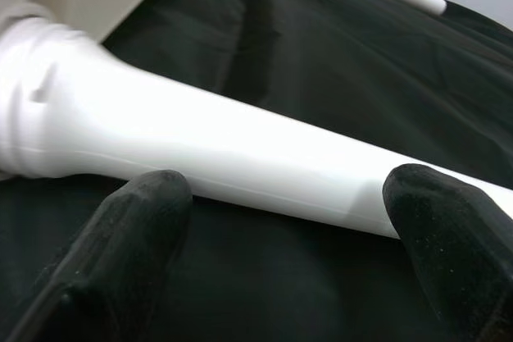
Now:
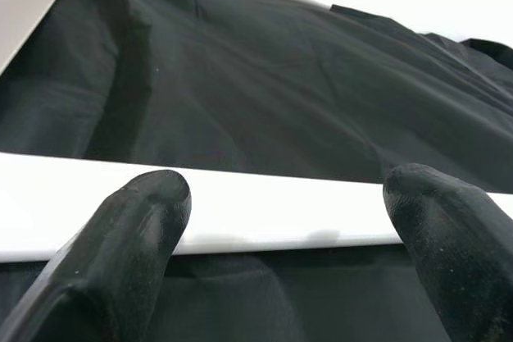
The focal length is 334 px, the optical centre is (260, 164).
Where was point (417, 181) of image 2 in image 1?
on the gripper
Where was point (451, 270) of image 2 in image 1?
on the gripper
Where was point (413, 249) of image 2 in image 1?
on the gripper
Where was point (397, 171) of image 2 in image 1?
on the gripper
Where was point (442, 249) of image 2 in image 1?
on the gripper
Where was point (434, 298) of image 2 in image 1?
on the gripper
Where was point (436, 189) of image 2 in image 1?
on the gripper
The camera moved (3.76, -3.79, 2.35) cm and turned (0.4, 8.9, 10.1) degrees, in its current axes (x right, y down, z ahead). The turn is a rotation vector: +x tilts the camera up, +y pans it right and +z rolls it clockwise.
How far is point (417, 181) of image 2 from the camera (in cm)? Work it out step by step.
In image 1: it moves with the camera, so can't triangulate
Depth by eye ≈ 8.5 cm
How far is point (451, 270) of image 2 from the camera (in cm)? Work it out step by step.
In image 1: it moves with the camera, so can't triangulate
Depth by eye ≈ 7.1 cm
